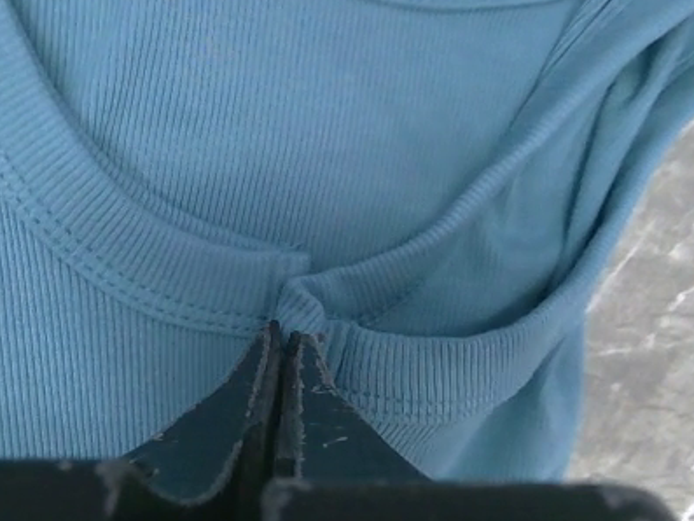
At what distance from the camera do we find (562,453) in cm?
19.2

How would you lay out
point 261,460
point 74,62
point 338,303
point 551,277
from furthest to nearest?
point 551,277 > point 338,303 > point 74,62 > point 261,460

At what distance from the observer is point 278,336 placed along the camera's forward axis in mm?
140

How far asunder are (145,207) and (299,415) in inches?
2.79

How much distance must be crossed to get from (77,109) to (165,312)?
0.153 ft

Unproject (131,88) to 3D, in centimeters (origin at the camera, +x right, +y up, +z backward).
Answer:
(-4.6, 3.7, -14.5)

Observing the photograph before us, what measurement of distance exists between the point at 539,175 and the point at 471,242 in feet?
0.088

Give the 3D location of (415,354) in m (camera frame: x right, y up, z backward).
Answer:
(0.016, -0.022, -0.161)

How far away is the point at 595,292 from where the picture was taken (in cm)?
20.1

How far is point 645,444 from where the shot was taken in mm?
213

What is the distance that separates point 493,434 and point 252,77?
0.112 metres

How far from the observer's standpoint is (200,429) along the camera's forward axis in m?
0.090

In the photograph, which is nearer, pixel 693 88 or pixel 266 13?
pixel 266 13

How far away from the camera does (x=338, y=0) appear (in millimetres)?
163

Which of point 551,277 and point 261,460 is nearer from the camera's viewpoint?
point 261,460

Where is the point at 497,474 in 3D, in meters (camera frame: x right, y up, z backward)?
(0.041, -0.058, -0.187)

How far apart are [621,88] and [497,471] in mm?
109

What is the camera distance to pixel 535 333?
17.4 centimetres

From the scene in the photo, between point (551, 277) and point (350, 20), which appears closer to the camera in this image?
point (350, 20)

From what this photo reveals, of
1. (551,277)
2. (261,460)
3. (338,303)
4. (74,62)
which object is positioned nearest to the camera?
(261,460)

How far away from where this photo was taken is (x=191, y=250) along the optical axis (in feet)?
0.485

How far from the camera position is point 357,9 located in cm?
16.5
